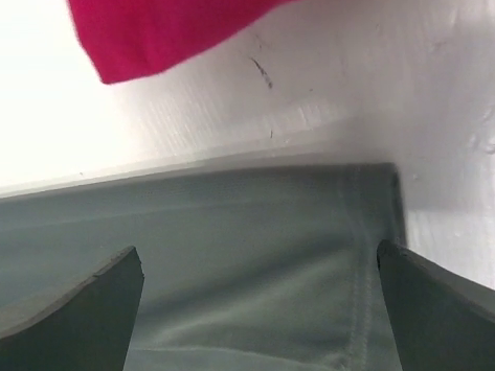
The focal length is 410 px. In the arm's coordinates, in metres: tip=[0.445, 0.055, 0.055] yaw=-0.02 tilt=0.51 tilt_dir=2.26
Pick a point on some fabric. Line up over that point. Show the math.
Fabric: at (150, 6)
Going straight down, the gripper lands at: (291, 202)
Gap right in the picture ~ -0.042 m
Gap up in the picture ~ 0.079 m
Picture right, in the arm's axes = (cos(yaw), sin(yaw)) = (cos(-0.02), sin(-0.02)) = (1.000, -0.020)
Picture up, in the arm's axes = (-sin(yaw), cos(yaw)) = (0.020, 1.000)
Move = gap right * picture right + gap up * picture up = -0.042 * (1.000, -0.020) + 0.079 * (0.020, 1.000) = (-0.040, 0.080) m
Goal = tip + move = (0.445, 0.055) + (-0.040, 0.080) = (0.405, 0.135) m
Distance to move = sqrt((-0.040)**2 + 0.080**2) = 0.089 m
Lined up before the move (within 0.02 m)? 0.089 >= 0.02, so no
